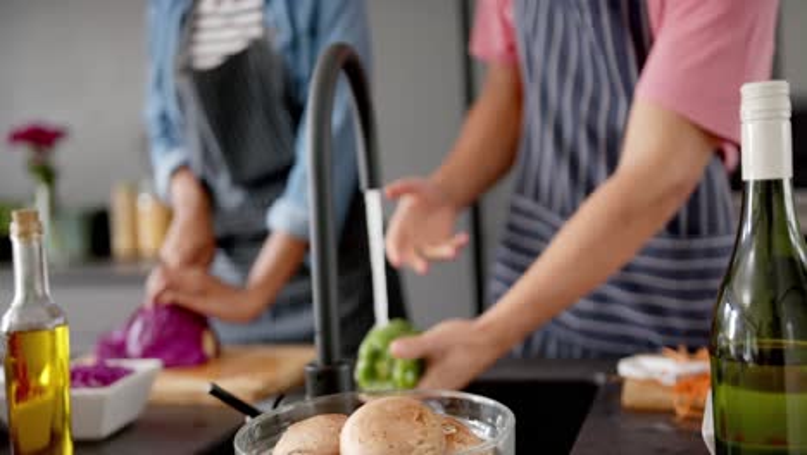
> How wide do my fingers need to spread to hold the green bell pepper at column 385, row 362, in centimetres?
Close to 7.4 cm.
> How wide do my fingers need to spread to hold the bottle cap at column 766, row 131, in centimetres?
Close to 3.4 cm.
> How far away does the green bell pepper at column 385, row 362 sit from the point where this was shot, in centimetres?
145.5 cm from the camera.
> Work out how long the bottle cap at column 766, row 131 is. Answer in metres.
I'd put the bottle cap at column 766, row 131 at 0.070 m.
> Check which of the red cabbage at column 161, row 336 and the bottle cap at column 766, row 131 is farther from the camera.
The farther one is the red cabbage.
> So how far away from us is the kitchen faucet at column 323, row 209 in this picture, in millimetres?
The kitchen faucet at column 323, row 209 sits about 1201 mm away.
